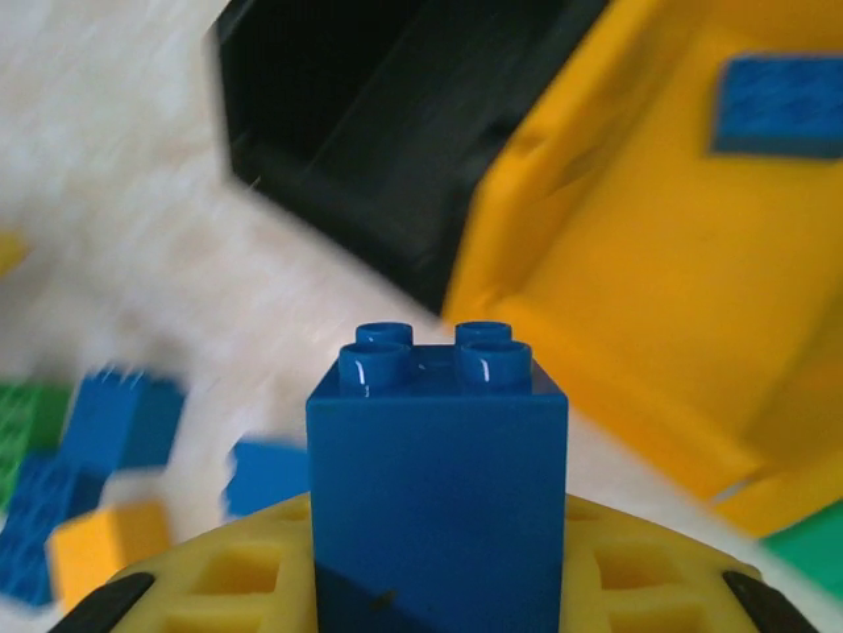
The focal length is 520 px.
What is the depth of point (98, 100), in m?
0.301
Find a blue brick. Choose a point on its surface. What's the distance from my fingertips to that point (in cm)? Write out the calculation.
Where the fingertips would meet: at (425, 518), depth ≈ 9.3 cm
Blue brick: at (127, 414), depth ≈ 21.8 cm
Forward = object depth − fingertip depth = 21.8 − 9.3 = 12.5 cm
Right of the fingertips ≈ -12.6 cm
Down from the fingertips ≈ 0.4 cm
Straight-line distance = √(forward² + right² + down²) = √(12.5² + (-12.6)² + 0.4²) = 17.8 cm
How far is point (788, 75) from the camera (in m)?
0.186
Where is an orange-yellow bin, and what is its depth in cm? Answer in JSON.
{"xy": [665, 271], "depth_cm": 20.3}
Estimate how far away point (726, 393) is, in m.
0.189
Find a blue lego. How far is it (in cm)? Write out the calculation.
Pixel: (437, 442)
Opposite edges: (311, 477), (564, 477)
Size in the image = 564 − 311 = 253 px
Actual size ≈ 2.9 cm
Distance = focal length × actual size ÷ size in the image = 520 × 2.9 ÷ 253 = 6.0 cm
